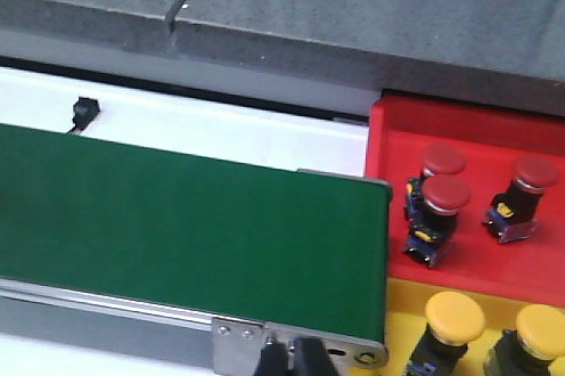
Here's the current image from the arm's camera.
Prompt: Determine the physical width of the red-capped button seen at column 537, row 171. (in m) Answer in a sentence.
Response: The width of the red-capped button seen at column 537, row 171 is 0.037 m.

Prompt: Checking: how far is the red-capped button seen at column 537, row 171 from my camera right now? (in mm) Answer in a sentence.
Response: The z-distance from the camera to the red-capped button seen at column 537, row 171 is 468 mm.

